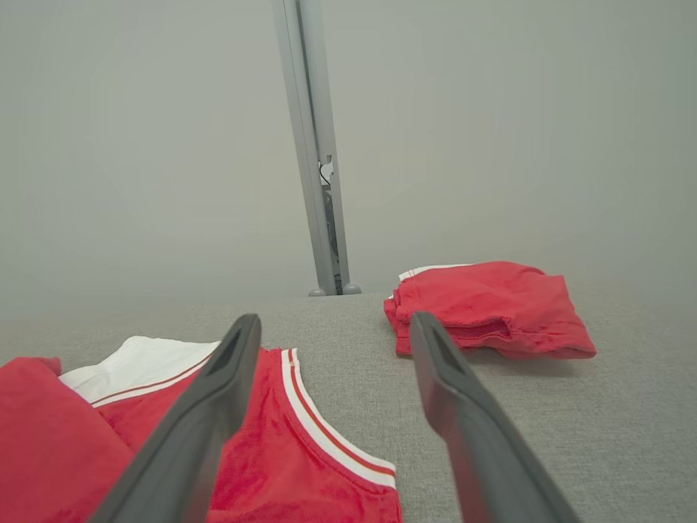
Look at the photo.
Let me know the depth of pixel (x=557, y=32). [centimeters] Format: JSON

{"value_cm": 62.2}

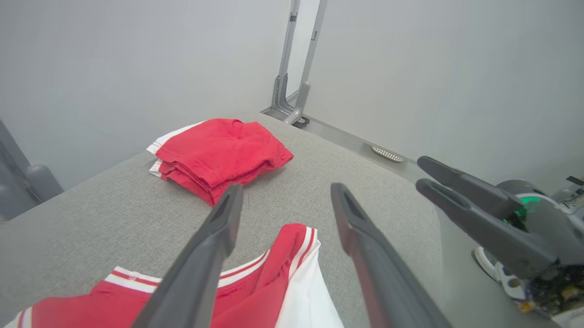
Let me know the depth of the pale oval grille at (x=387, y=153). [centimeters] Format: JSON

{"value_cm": 111.9}

